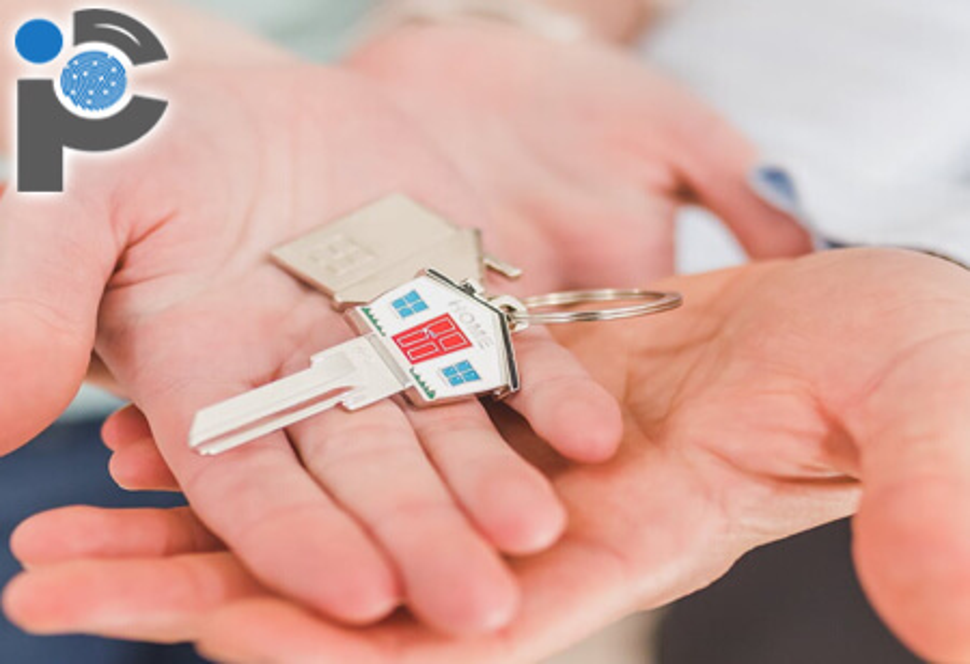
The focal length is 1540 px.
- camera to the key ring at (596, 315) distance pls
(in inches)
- 9.8in
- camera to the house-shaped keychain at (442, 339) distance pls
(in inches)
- 9.4in
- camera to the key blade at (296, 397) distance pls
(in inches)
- 8.8in
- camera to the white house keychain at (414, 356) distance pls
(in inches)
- 9.3in
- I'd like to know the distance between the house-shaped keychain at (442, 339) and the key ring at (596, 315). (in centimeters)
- 2.6cm
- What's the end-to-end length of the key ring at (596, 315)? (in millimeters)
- 29mm
